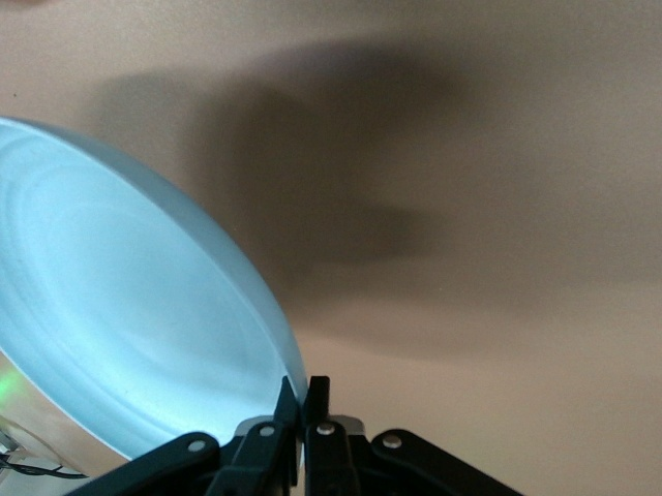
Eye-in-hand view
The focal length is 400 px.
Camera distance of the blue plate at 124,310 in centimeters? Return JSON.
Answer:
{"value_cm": 19.2}
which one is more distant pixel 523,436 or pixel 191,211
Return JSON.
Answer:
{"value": "pixel 523,436"}
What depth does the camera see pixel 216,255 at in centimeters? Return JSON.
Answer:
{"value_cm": 12.7}
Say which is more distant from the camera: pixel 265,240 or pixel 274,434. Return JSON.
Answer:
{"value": "pixel 265,240"}
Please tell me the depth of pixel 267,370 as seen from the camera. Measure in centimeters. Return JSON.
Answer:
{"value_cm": 17.4}
